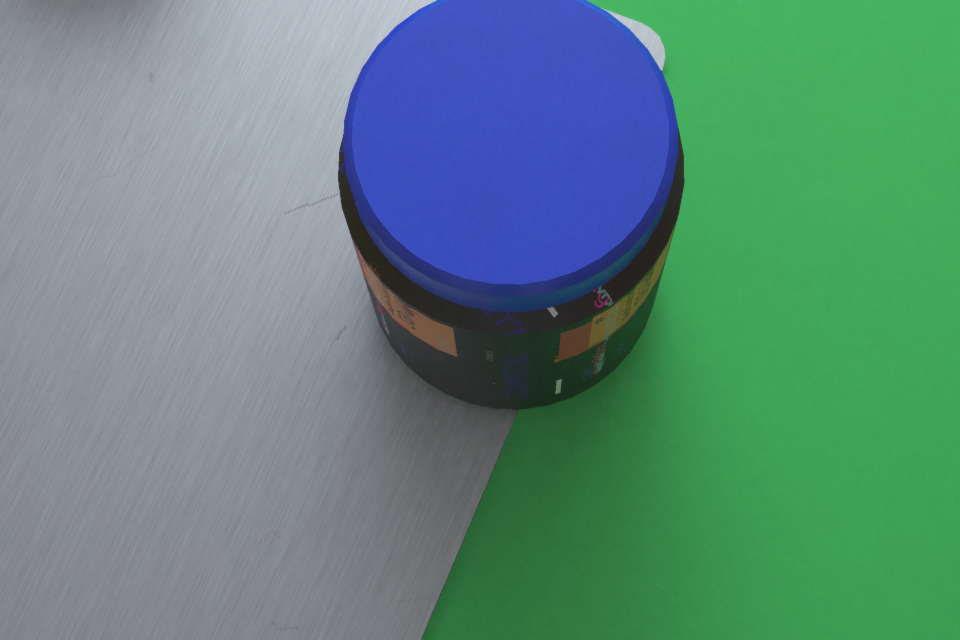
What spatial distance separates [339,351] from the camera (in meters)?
0.425

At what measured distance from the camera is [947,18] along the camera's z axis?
44.8cm

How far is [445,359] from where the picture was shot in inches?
14.87

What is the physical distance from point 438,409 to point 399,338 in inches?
1.40

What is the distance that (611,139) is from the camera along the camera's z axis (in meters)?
0.333

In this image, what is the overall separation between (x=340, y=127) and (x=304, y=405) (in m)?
0.076

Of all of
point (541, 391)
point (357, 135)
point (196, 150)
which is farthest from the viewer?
point (196, 150)

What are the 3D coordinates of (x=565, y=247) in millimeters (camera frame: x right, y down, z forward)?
(17, -14, 327)

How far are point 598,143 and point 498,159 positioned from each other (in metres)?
0.020

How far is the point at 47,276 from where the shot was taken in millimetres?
432

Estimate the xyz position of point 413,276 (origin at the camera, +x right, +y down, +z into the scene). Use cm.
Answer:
(-1.3, -0.9, 33.5)

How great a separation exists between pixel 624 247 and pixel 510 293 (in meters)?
0.024

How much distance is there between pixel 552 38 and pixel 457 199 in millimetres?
40

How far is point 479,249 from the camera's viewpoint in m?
0.328

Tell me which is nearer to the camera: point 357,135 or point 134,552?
point 357,135

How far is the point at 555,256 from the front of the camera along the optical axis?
32.7 cm

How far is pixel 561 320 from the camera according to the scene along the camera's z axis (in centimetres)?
34.3

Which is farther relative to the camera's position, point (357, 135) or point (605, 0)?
point (605, 0)

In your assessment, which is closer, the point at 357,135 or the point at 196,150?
the point at 357,135

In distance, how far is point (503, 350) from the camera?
1.170 feet

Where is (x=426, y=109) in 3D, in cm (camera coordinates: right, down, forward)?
(-1.1, -4.3, 33.6)

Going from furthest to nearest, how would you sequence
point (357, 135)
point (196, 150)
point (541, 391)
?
point (196, 150), point (541, 391), point (357, 135)

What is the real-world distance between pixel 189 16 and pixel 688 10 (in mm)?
136
